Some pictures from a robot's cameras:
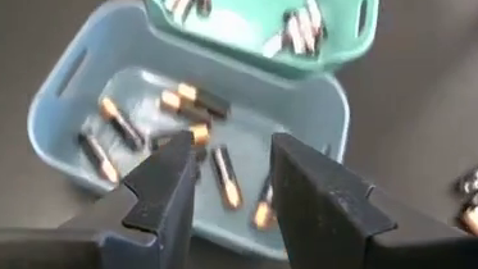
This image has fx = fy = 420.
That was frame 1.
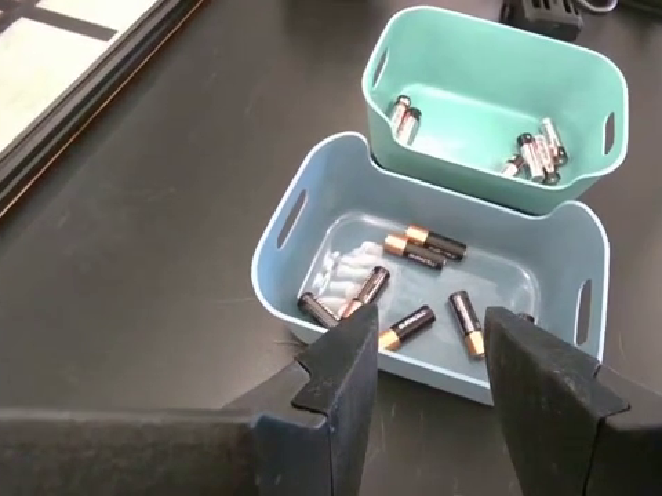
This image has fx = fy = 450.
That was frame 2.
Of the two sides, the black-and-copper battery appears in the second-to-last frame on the left.
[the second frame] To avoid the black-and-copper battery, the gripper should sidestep left.
